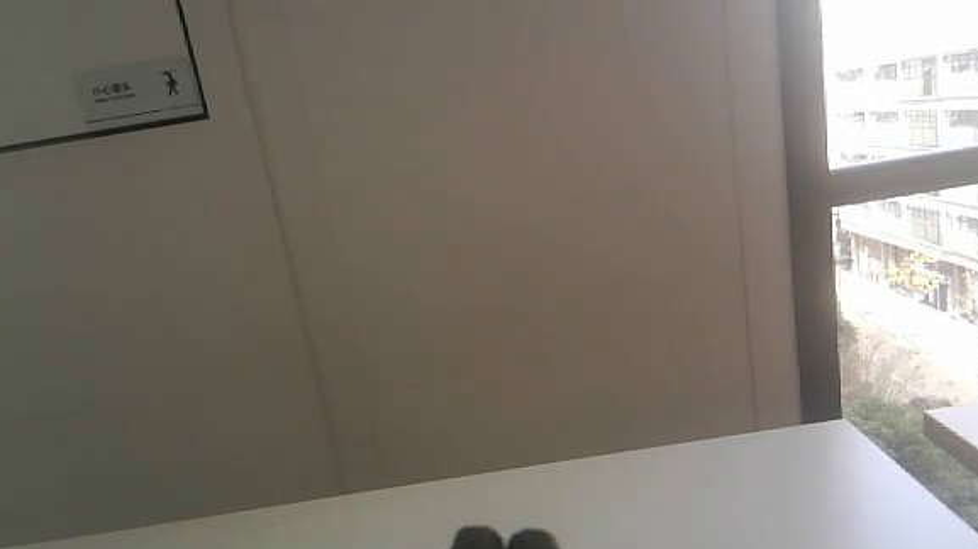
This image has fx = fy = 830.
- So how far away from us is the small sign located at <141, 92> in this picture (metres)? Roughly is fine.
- 0.92 m
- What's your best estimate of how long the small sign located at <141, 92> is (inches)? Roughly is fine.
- 5 in
